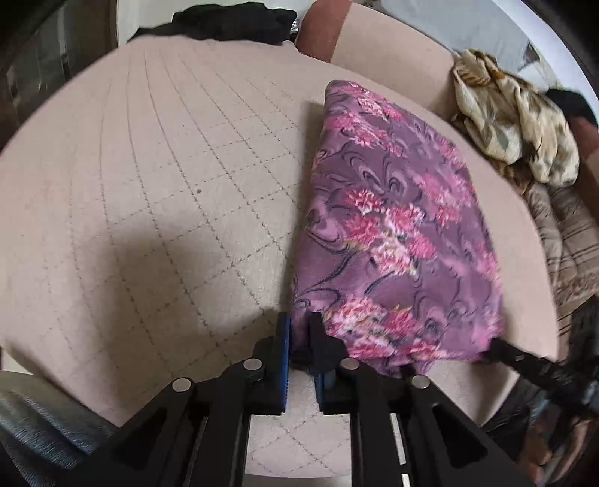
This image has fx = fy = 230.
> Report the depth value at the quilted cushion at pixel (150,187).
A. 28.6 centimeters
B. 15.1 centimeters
B.
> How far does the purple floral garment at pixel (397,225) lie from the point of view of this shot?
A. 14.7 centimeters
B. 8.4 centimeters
A.
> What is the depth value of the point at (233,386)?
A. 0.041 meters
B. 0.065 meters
B.
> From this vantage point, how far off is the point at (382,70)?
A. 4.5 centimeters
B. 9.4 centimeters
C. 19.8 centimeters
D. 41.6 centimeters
D.
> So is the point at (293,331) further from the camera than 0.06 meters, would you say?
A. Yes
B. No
A.
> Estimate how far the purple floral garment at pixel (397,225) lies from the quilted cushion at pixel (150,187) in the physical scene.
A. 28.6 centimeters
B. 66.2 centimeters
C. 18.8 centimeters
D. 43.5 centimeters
C.
